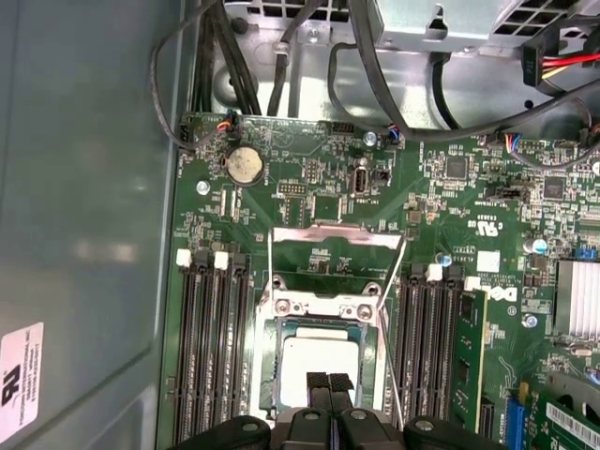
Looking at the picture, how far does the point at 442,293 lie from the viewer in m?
0.21

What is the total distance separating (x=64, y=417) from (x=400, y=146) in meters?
0.20

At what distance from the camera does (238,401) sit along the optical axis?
21.2 centimetres

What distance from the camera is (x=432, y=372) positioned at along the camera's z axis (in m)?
0.21

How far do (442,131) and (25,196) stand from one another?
0.641ft

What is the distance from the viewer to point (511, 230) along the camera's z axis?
0.706ft

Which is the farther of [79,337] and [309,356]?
[309,356]

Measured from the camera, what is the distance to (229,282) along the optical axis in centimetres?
20.9

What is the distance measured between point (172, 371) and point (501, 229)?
20.8 centimetres

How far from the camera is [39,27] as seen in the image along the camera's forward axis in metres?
0.10

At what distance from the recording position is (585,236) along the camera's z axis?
0.21 m

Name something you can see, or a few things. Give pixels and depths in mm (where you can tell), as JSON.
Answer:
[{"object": "grey case wall", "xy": [85, 187], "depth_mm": 131}, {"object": "cpu cover", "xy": [335, 235]}]

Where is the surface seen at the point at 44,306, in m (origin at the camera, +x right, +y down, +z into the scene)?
(-0.078, 0.023, 0.113)

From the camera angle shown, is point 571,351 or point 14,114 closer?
point 14,114

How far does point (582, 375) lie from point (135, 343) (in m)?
0.25

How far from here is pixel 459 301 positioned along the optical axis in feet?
0.68

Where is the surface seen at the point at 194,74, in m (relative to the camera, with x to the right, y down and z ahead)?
(-0.064, -0.097, 0.229)

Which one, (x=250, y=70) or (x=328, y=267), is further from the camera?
(x=250, y=70)
